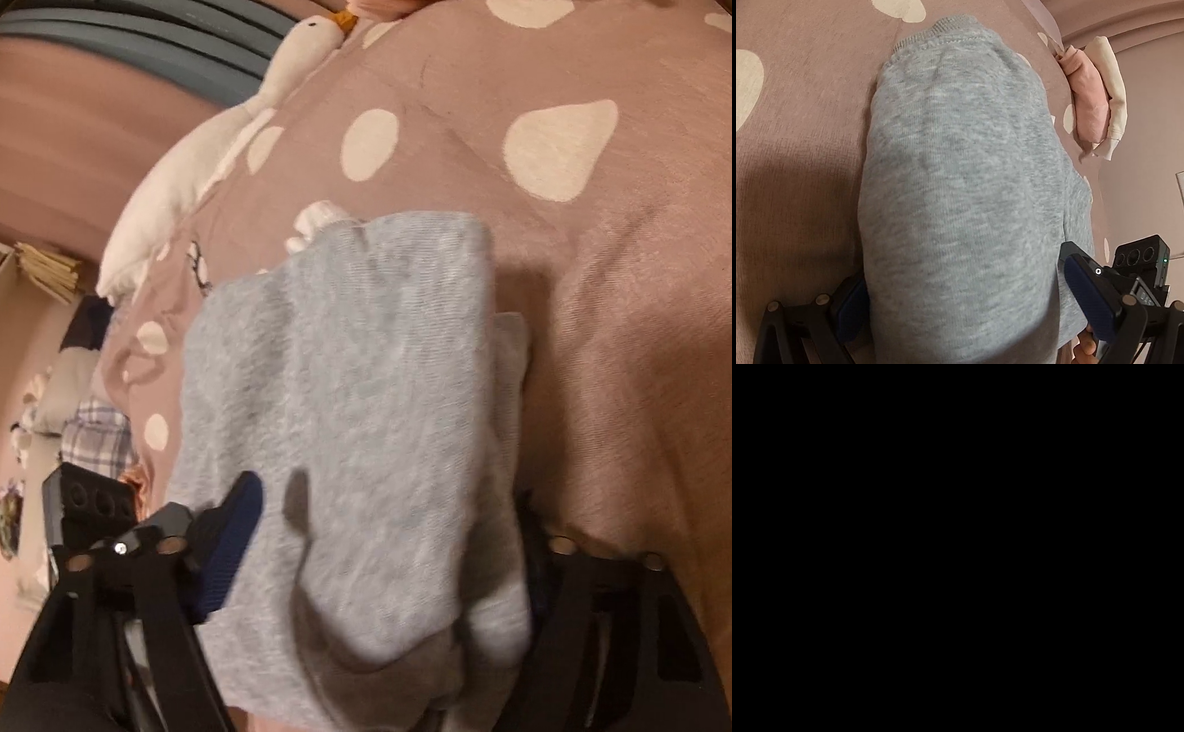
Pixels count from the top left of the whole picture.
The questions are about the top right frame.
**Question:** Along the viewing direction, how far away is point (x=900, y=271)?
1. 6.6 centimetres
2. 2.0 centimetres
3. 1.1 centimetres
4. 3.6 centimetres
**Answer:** 1

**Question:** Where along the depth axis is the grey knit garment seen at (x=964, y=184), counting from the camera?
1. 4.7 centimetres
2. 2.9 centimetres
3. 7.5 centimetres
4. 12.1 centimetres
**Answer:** 3

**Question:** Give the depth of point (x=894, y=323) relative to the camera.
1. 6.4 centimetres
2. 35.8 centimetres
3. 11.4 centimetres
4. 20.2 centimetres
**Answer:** 1

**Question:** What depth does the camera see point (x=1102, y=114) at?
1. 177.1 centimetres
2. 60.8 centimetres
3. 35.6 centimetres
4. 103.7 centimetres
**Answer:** 3

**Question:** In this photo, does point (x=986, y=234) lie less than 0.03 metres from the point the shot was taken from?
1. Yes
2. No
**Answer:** 2

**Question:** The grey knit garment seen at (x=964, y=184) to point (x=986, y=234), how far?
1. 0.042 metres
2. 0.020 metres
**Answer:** 2

